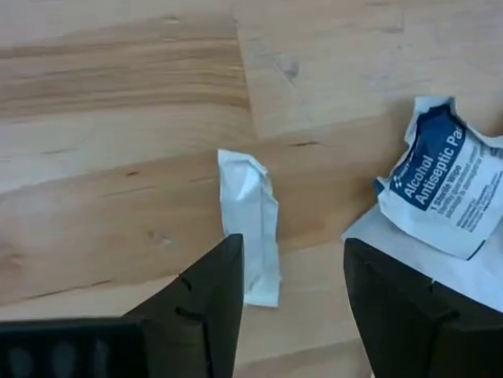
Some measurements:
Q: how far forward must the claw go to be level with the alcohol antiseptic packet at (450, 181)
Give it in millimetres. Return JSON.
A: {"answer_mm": 14}
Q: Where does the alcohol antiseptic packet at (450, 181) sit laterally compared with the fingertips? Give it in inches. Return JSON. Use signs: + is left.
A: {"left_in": -2.1}
